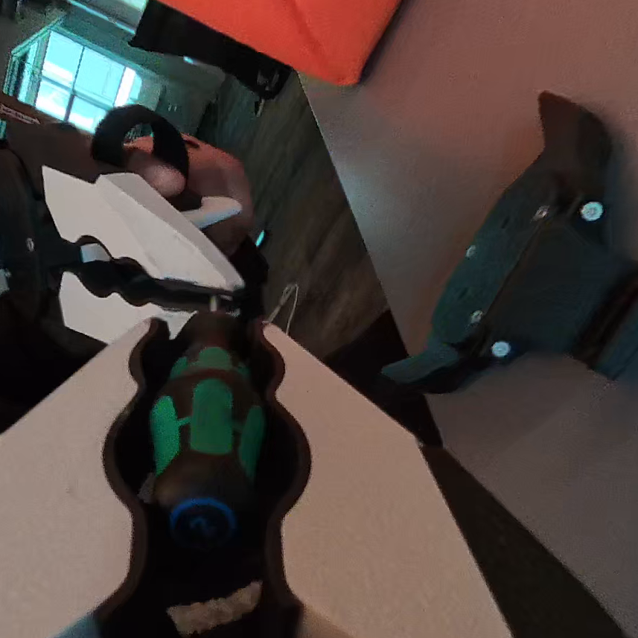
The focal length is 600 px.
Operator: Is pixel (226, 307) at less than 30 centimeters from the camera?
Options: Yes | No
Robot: Yes
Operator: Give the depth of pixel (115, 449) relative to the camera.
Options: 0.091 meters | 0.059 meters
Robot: 0.091 meters
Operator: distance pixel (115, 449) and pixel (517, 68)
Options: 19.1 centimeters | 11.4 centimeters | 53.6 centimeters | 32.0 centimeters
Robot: 32.0 centimeters
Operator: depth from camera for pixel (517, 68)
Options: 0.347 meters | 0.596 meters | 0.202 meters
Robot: 0.347 meters
